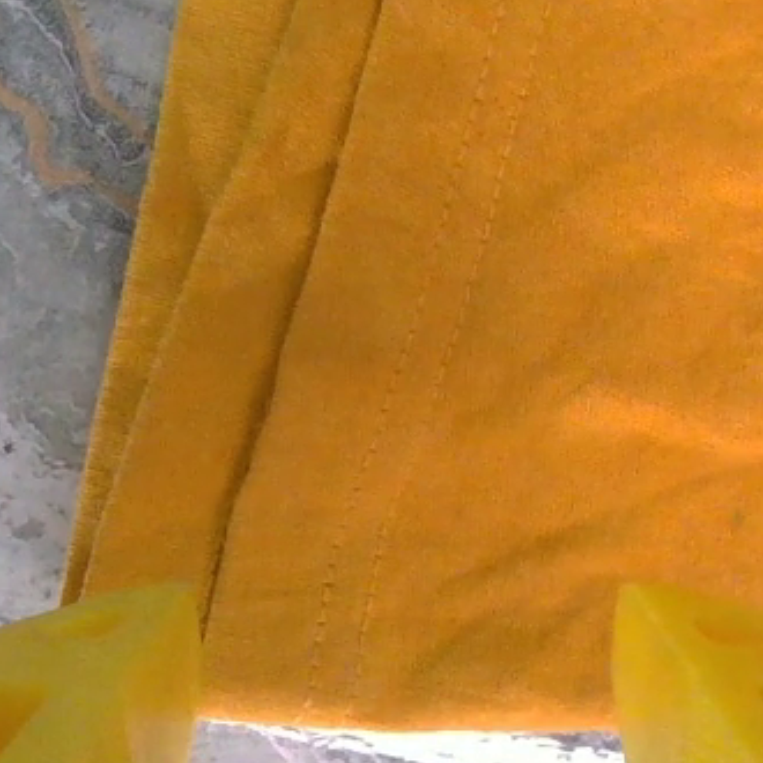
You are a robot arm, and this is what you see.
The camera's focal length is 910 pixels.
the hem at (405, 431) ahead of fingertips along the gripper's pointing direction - 31 mm.
